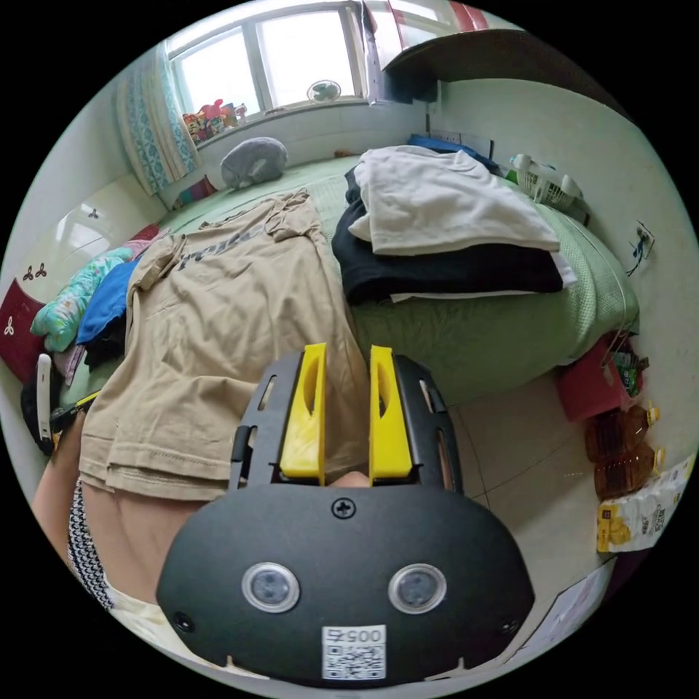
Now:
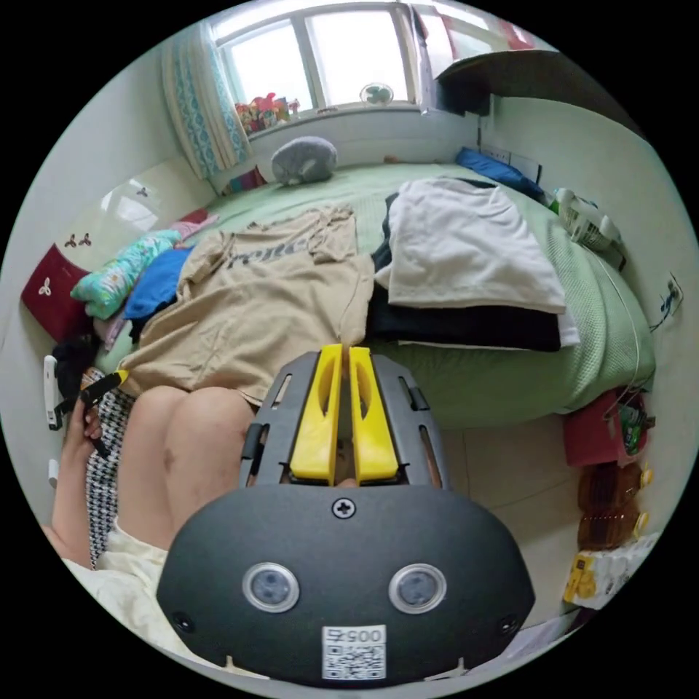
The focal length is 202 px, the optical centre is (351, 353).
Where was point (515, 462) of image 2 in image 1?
[518, 430]
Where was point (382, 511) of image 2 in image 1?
on the gripper
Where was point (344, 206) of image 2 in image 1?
[299, 190]
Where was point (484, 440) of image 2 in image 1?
[482, 413]
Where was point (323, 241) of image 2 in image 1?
[282, 221]
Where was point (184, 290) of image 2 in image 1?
[134, 300]
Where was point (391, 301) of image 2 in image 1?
[376, 249]
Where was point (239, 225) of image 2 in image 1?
[190, 228]
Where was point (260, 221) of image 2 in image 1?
[212, 220]
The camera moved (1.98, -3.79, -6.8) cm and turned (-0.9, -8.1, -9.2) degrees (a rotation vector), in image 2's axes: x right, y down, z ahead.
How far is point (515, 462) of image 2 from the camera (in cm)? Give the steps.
Same point in image 1: (518, 430)
Lens distortion: too large to triangulate
Depth: about 57.2 cm
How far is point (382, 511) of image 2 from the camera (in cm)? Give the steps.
Same point in image 1: it moves with the camera, so can't triangulate
Depth: about 4.4 cm
